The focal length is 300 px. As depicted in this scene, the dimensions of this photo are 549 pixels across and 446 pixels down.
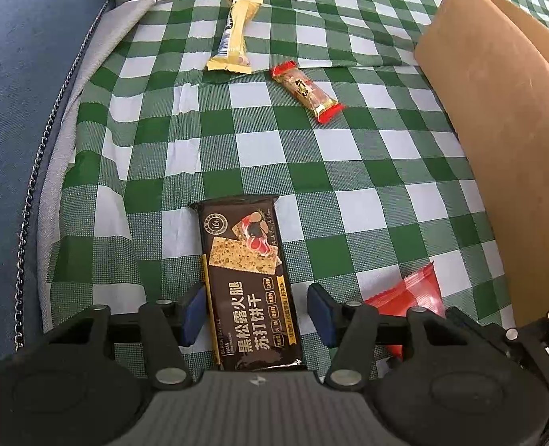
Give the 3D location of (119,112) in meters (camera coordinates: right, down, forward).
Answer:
(-0.126, -0.091, 0.207)

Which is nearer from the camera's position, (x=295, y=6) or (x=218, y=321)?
(x=218, y=321)

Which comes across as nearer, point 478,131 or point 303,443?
point 303,443

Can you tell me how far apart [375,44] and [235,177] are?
0.790ft

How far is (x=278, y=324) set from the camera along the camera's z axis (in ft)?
0.48

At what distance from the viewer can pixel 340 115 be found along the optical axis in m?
0.23

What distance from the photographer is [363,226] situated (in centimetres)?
19.3

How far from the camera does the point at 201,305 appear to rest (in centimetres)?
13.6

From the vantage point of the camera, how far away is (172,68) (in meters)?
0.23

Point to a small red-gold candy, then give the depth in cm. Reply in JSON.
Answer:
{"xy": [306, 90], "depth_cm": 22.2}

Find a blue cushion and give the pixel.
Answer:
(0,110)

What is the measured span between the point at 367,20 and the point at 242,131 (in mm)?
261

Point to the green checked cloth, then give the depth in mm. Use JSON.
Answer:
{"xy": [348, 191], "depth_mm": 202}

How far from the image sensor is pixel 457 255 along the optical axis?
0.633ft

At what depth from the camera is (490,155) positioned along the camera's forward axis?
0.20 metres

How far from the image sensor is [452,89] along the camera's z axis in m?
0.23

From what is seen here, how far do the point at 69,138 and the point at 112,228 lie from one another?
0.09 m

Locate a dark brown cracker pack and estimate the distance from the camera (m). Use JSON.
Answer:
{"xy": [251, 290], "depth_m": 0.152}

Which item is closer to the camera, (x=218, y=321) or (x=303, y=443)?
(x=303, y=443)

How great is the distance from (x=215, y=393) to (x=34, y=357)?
0.05m

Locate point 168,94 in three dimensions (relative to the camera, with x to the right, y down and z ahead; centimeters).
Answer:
(-8.6, -10.6, 21.7)

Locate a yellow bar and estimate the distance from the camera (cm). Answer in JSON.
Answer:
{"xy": [234, 32], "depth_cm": 22.1}
